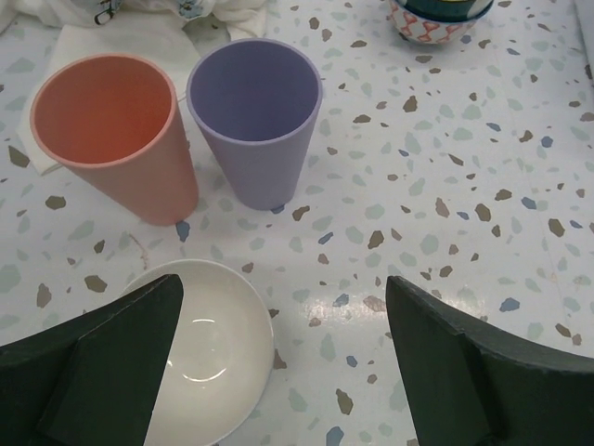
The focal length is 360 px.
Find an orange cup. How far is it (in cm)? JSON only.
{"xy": [106, 118], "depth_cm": 26.8}
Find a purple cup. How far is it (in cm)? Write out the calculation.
Location: (254, 92)
Endpoints: (228, 45), (299, 174)
Size in the image = sqrt((299 - 228)^2 + (174 - 45)^2) = 147 px
Physical size ≈ 10.5 cm
Distance from the camera = focal length * physical size / size in the image = 360 * 10.5 / 147 = 25.7 cm
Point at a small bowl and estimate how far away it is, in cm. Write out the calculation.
Location: (423, 30)
Endpoints: (392, 21), (474, 23)
Size in the image = sqrt((474 - 392)^2 + (23 - 21)^2) = 82 px
Physical size ≈ 8.2 cm
Distance from the camera = focal length * physical size / size in the image = 360 * 8.2 / 82 = 36.0 cm
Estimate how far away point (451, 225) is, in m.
0.339
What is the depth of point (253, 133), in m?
0.319
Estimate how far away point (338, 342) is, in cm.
29.6
